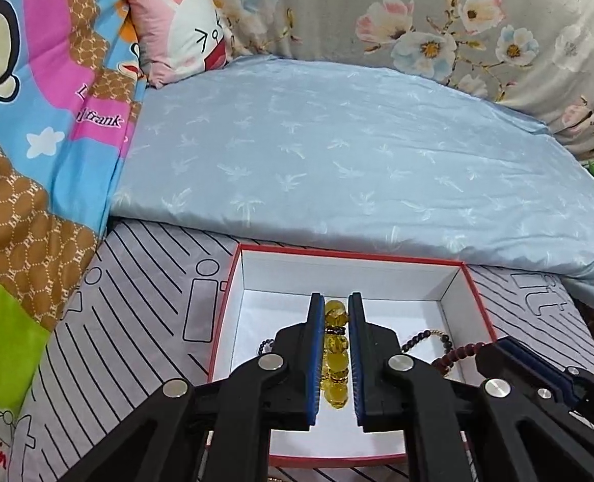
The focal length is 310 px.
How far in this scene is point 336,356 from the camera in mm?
121

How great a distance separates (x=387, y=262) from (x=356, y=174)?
20.3 centimetres

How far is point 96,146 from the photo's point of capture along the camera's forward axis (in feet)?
1.26

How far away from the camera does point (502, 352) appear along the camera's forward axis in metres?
0.12

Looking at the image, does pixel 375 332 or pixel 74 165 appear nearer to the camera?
pixel 375 332

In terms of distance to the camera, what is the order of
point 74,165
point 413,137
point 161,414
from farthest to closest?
1. point 413,137
2. point 74,165
3. point 161,414

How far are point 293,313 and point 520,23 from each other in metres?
1.13

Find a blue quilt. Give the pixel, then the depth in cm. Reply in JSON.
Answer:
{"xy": [361, 165], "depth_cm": 48.0}

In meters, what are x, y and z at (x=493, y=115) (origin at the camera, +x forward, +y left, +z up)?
(0.864, -0.673, 0.432)

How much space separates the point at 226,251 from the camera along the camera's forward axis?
361 millimetres

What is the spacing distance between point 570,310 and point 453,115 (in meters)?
0.67

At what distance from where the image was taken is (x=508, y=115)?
86.1 cm

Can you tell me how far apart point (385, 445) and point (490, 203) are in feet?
1.37

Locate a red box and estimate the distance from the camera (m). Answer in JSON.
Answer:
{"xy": [353, 256], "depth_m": 0.293}

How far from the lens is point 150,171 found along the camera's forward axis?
1.337 ft

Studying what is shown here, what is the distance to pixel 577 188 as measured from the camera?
0.60 metres

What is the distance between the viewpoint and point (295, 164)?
0.46 metres

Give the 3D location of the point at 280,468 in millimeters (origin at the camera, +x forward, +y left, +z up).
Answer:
(197, 18, -177)

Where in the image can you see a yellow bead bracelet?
(335, 358)

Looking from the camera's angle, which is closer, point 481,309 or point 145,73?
point 481,309
